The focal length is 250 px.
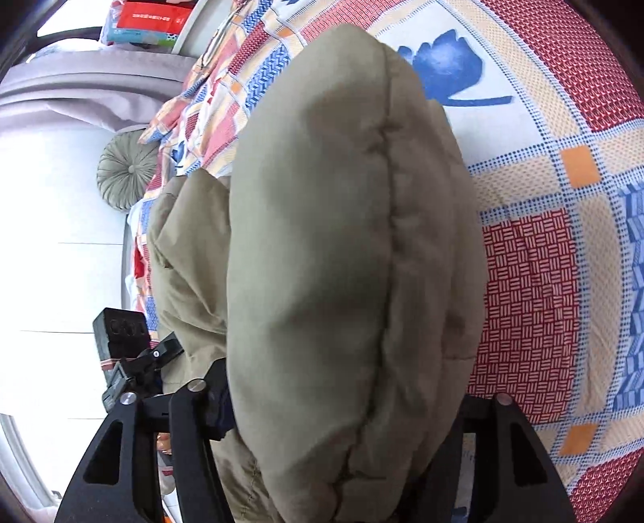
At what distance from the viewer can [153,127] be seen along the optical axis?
0.605 m

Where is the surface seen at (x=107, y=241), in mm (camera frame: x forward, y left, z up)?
(754, 853, 143)

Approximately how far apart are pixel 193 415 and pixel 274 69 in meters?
0.342

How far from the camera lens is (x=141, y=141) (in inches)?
25.28

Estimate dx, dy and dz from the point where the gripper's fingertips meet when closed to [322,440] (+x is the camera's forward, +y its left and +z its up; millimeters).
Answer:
(-79, -1, -2)

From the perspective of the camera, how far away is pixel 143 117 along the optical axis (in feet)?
2.166

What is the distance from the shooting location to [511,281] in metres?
0.079

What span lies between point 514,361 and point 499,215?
6.3cm

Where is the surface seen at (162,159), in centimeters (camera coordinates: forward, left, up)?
(56.4, 44.2, 33.8)

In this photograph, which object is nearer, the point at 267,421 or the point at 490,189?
the point at 267,421

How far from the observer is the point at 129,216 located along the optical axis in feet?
2.517

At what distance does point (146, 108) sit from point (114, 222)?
486 mm

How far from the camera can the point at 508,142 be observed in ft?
0.243

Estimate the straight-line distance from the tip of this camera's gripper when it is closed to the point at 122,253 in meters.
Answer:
1.049

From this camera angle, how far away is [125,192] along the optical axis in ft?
2.410

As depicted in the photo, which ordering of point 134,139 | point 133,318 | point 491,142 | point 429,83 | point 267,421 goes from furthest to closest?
point 134,139, point 133,318, point 429,83, point 491,142, point 267,421

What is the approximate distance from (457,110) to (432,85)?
26 mm

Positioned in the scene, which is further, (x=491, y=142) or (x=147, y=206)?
(x=147, y=206)

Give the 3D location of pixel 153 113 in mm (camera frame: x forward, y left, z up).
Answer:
(668, 636, 639)

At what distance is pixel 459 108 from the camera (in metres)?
0.091

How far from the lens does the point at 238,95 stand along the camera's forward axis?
0.285 m

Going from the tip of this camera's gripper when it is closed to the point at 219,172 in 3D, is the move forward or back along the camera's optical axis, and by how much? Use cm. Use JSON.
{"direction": "forward", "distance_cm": 20.8}

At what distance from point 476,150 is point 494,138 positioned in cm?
1.2

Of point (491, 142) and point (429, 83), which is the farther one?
point (429, 83)

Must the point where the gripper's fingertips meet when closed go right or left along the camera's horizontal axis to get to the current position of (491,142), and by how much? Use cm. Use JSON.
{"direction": "right", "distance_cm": 8.0}

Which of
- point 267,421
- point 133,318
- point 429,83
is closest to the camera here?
point 267,421

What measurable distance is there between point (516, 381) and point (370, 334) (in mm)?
85
